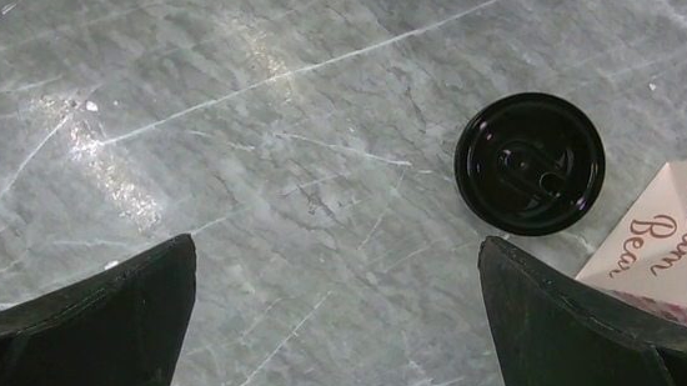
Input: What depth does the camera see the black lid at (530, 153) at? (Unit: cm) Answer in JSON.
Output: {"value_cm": 32}
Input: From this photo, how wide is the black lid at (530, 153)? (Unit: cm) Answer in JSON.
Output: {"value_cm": 9}
